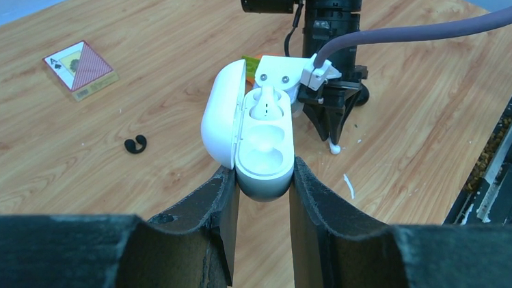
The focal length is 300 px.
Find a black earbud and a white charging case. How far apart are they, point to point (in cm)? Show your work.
Black earbud: pixel (129, 144), depth ≈ 37.0 cm
White charging case: pixel (247, 144), depth ≈ 12.1 cm
Gap across the image ≈ 16.7 cm
Depth gap = 37.0 − 12.1 = 24.9 cm
Straight-line distance = √(gap across the image² + depth gap²) = √(16.7² + 24.9²) = 30.0 cm
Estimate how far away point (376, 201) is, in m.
0.36
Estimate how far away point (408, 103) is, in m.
0.46
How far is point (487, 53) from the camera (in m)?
0.54
